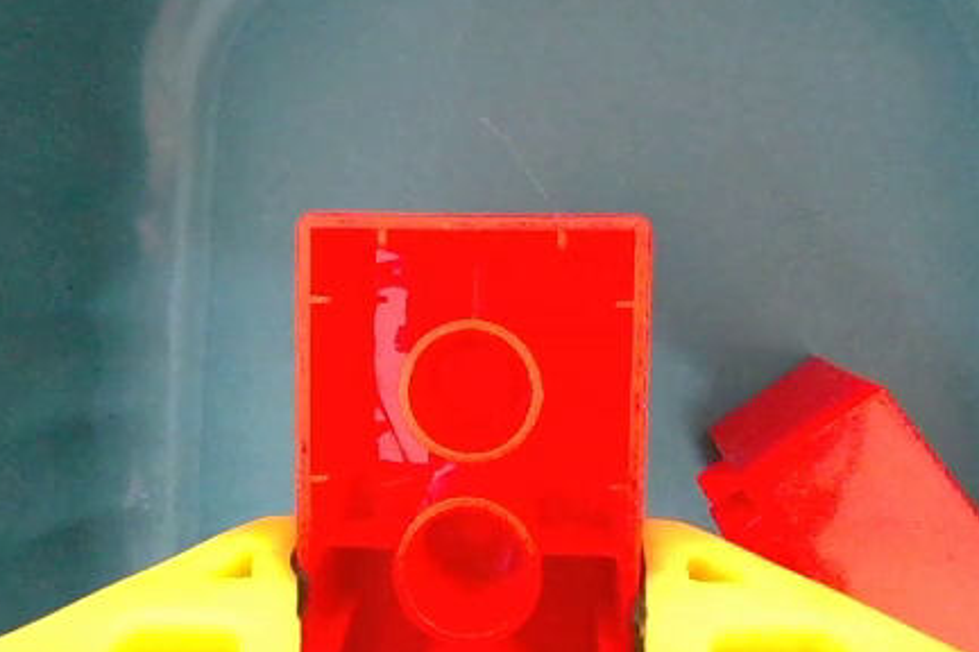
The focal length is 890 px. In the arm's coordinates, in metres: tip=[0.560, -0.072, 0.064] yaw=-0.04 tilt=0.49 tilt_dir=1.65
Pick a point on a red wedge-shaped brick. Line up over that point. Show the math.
Red wedge-shaped brick: pixel (903, 551)
Going straight down, the gripper lands at: (471, 576)
Offset right in the image ≈ 0.046 m
Offset up in the image ≈ 0.000 m
Image right, in the arm's axes = (cos(yaw), sin(yaw)) = (cos(-0.04), sin(-0.04)) = (0.999, -0.040)
Image up, in the arm's axes = (-sin(yaw), cos(yaw)) = (0.040, 0.999)
Move = offset right * image right + offset up * image up = 0.046 * (0.999, -0.040) + 0.000 * (0.040, 0.999) = (0.046, -0.002) m
Goal = tip + move = (0.560, -0.072) + (0.046, -0.002) = (0.606, -0.074) m
Length of the move = sqrt(0.046^2 + (-0.002)^2) = 0.046 m
Already lined up (within 0.02 m)? 0.046 >= 0.02, so no
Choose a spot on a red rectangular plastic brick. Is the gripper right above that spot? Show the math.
Red rectangular plastic brick: pixel (472, 383)
Going straight down, the gripper lands at: (471, 576)
Offset right in the image ≈ 0.001 m
Offset up in the image ≈ 0.022 m
Image right, in the arm's axes = (cos(yaw), sin(yaw)) = (cos(-0.04), sin(-0.04)) = (0.999, -0.040)
Image up, in the arm's axes = (-sin(yaw), cos(yaw)) = (0.040, 0.999)
Move = offset right * image right + offset up * image up = 0.001 * (0.999, -0.040) + 0.022 * (0.040, 0.999) = (0.002, 0.022) m
Goal = tip + move = (0.560, -0.072) + (0.002, 0.022) = (0.562, -0.050) m
Length of the move = sqrt(0.002^2 + 0.022^2) = 0.022 m
Lined up (within 0.02 m)? 0.022 >= 0.02, so no
